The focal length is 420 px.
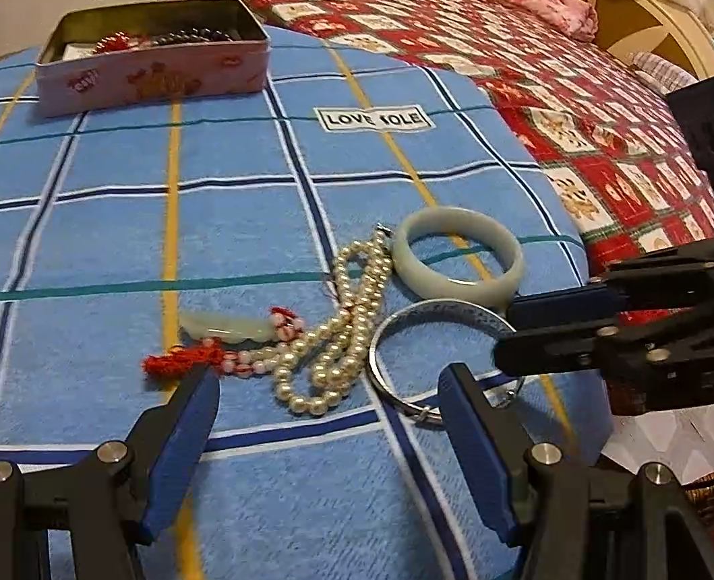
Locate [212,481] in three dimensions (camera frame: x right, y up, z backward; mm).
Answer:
(-46, -64, -120)

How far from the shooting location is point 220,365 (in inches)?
5.98

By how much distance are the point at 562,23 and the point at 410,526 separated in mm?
2064

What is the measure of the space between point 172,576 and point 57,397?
0.261 feet

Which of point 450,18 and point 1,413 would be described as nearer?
point 1,413

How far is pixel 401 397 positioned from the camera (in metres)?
0.160

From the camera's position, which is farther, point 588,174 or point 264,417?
point 588,174

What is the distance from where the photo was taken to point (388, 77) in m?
0.361

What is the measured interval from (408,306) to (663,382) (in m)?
0.115

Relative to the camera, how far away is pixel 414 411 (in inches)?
6.07

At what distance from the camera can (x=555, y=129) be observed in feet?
1.391

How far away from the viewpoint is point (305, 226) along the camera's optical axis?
0.222 meters

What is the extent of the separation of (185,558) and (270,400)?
0.067m

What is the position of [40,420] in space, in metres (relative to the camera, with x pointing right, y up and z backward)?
(-0.114, -0.051, -0.114)

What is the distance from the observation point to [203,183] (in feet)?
0.741

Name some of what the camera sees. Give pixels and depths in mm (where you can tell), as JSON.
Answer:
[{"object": "pearl strand", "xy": [330, 337]}, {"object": "red-and-cream patchwork bedspread", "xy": [559, 81]}, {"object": "jade bangle", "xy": [458, 256]}, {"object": "pink tin", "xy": [151, 71], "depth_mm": 261}, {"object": "red-tasselled jade pendant", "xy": [225, 327], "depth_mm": 164}]

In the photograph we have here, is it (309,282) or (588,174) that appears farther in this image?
(588,174)

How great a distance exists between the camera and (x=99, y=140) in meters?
0.233
